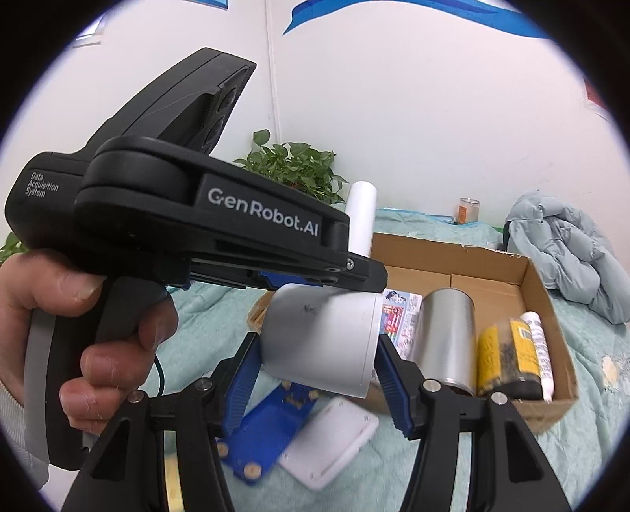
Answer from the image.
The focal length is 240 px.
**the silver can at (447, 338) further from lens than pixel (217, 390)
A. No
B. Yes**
B.

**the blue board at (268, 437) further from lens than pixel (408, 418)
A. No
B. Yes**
B.

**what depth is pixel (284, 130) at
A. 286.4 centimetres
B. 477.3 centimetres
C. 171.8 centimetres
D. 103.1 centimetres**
D.

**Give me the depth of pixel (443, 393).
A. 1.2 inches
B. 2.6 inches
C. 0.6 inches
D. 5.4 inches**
B.

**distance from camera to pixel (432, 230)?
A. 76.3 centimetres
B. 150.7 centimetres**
A.

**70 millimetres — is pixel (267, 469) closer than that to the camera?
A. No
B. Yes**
A.

